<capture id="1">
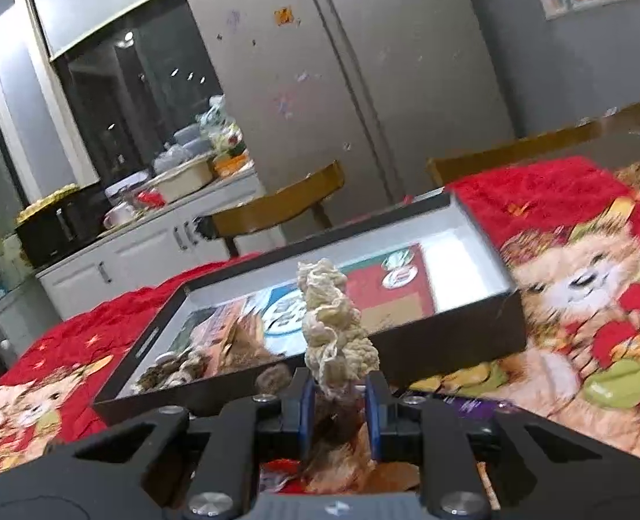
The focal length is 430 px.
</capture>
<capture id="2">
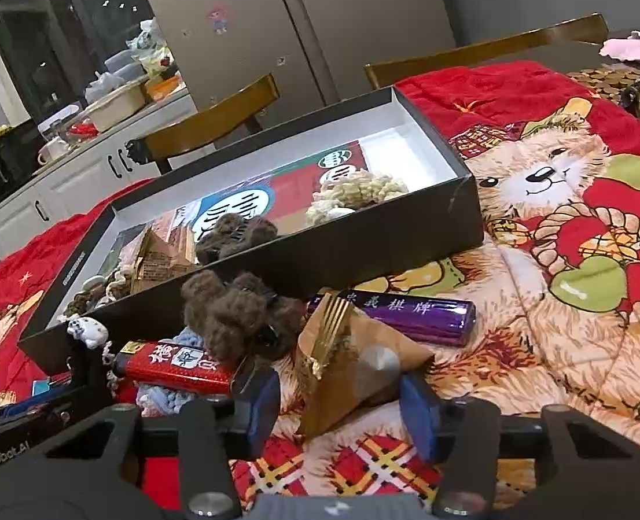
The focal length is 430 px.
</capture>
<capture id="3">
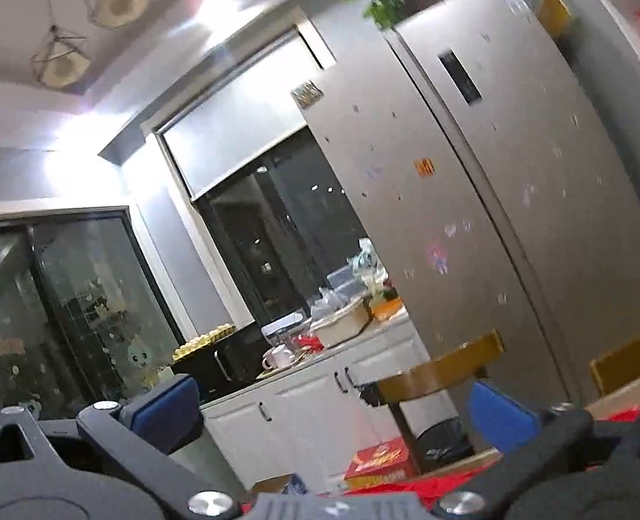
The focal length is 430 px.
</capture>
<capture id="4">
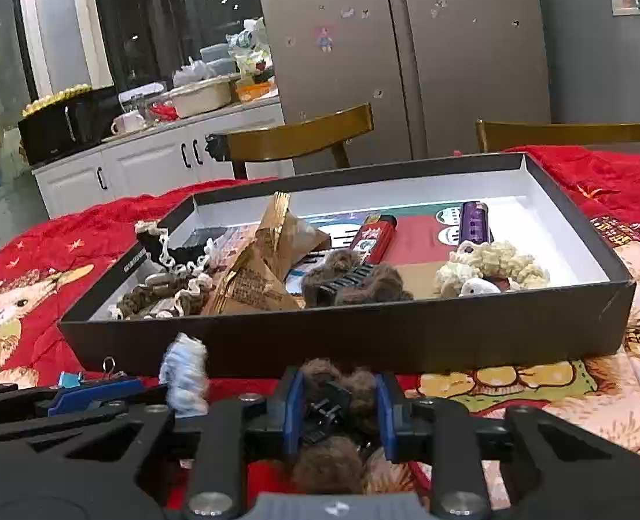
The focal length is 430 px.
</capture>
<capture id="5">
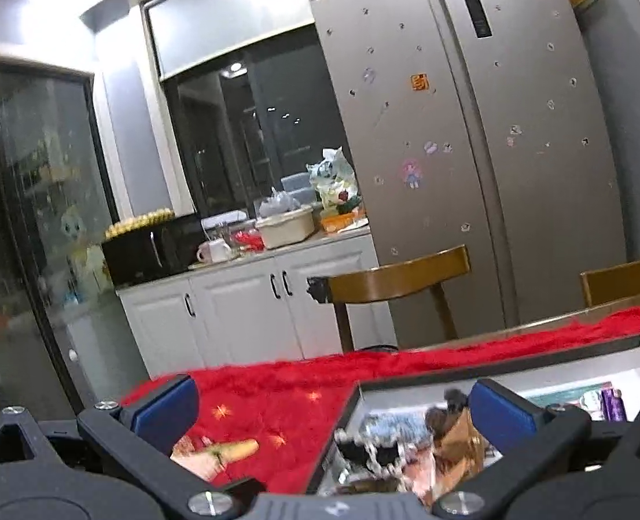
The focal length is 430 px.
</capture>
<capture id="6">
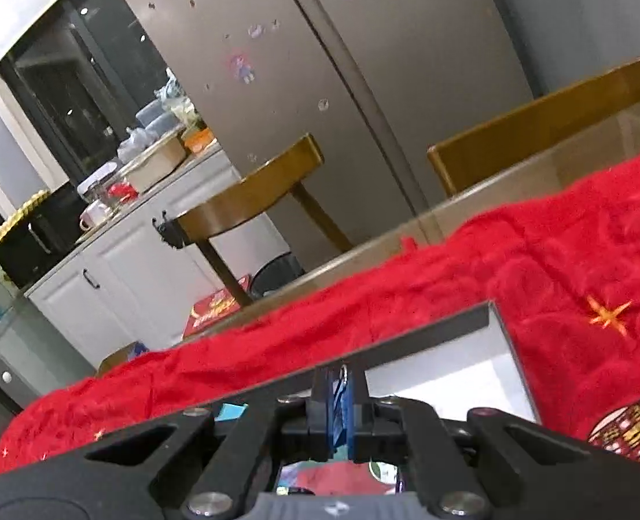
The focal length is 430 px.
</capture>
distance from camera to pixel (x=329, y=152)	1.24 metres.
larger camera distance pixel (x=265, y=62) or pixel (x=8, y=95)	Pixel (x=8, y=95).
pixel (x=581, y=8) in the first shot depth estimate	0.83 metres.
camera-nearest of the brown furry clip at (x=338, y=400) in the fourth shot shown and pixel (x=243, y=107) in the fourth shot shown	The brown furry clip at (x=338, y=400) in the fourth shot shown.
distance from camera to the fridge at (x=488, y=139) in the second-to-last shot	1.33 metres.
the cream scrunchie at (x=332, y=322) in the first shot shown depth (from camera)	0.14 metres.
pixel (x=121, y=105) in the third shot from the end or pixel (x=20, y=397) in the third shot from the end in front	Pixel (x=20, y=397) in the third shot from the end.
